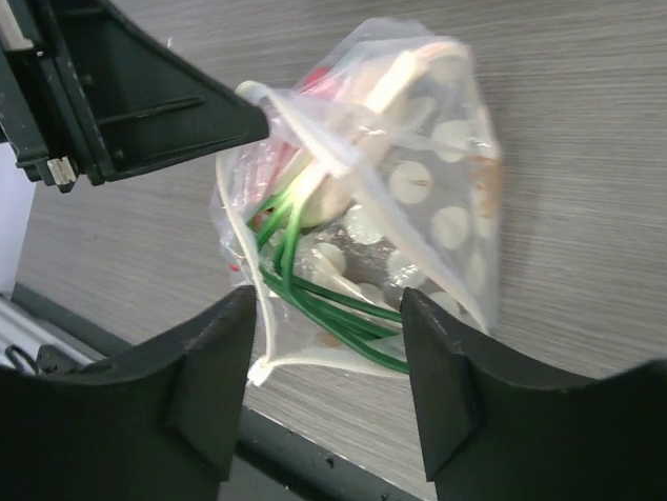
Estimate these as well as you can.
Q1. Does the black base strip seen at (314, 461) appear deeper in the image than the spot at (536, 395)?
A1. yes

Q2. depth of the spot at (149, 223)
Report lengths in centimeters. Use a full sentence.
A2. Along the camera's viewing axis, the spot at (149, 223) is 44.2 centimeters out.

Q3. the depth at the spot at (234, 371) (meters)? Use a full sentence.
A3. The range from the camera to the spot at (234, 371) is 0.117 meters.

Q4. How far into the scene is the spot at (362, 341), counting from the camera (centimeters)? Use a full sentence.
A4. The distance between the lens and the spot at (362, 341) is 22.2 centimeters.

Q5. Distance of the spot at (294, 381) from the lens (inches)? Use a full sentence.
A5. The range from the camera to the spot at (294, 381) is 12.8 inches.

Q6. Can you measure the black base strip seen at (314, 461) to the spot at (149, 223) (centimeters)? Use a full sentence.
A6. Measured in 3D, the distance from the black base strip seen at (314, 461) to the spot at (149, 223) is 29.4 centimeters.

